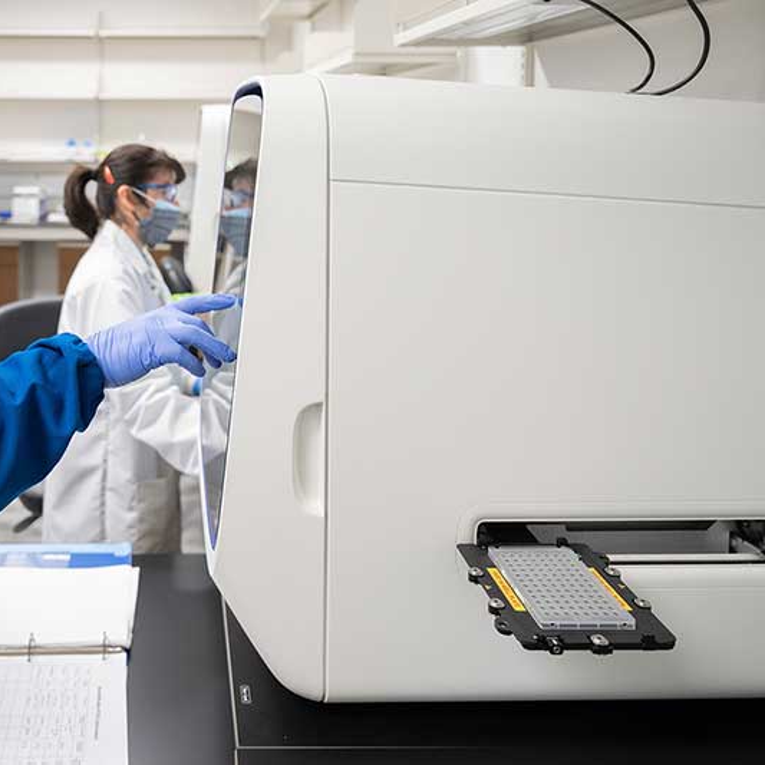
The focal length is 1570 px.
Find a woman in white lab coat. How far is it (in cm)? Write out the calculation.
Location: (144, 409)
Edge pixels: (124, 538), (129, 145)
Apparent size = √((129 - 124)² + (538 - 145)²) = 393 px
True size ≈ 79.4 cm
Distance from the camera = focal length · true size / apparent size = 1570 · 79.4 / 393 = 317.2 cm
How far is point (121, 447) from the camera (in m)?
3.140
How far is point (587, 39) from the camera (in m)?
2.789
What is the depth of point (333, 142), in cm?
225.7
